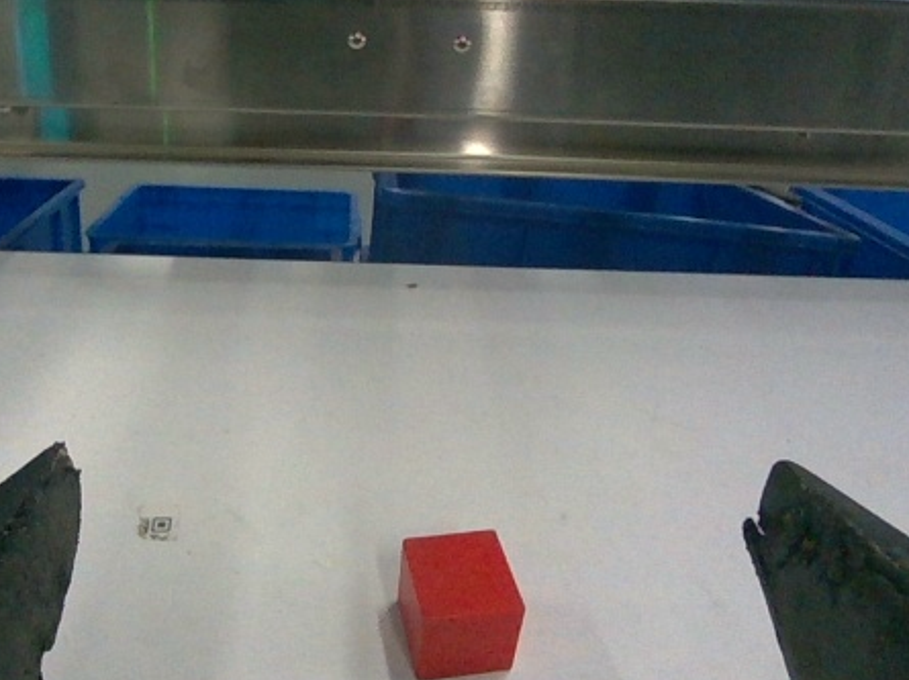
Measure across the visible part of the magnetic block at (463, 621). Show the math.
Real span: about 4.9 cm
Edges: (454, 534), (469, 674)
Span in the image = sqrt((469 - 454)^2 + (674 - 534)^2) = 141 px
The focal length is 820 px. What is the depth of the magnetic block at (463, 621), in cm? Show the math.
Depth = focal length * real span / span in the image = 820 * 4.9 / 141 = 28.5 cm
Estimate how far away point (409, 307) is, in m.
0.507
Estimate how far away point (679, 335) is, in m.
0.495
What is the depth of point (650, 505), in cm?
36.9
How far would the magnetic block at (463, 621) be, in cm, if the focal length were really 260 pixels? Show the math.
Depth = focal length * real span / span in the image = 260 * 4.9 / 141 = 9.0 cm
